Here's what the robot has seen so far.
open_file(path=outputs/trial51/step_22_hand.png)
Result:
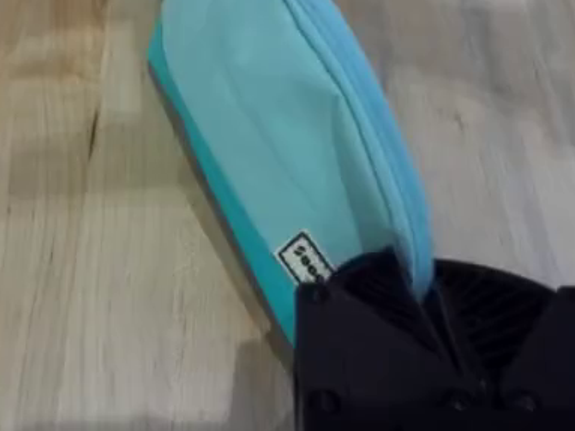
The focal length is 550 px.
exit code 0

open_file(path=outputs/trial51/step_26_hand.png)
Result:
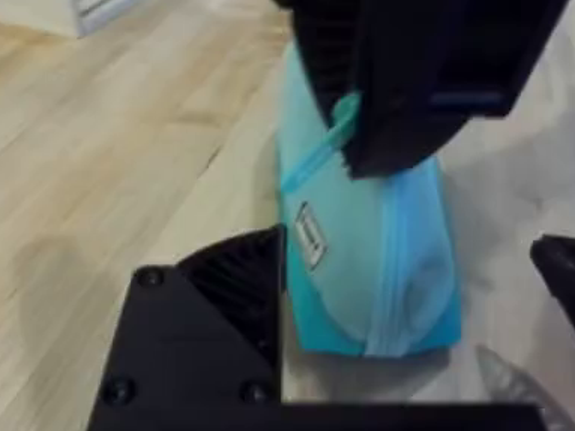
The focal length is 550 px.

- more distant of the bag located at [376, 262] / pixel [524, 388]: pixel [524, 388]
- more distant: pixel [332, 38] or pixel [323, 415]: pixel [332, 38]
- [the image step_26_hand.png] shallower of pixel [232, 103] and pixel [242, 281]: pixel [242, 281]
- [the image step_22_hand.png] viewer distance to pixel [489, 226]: 30.1 centimetres
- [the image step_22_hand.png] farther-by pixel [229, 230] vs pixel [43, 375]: 4.2 centimetres
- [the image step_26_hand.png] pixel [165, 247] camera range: 31.4 centimetres
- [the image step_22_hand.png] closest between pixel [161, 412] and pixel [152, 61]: pixel [161, 412]
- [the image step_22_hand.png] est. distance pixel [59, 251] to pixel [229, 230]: 8.0 centimetres
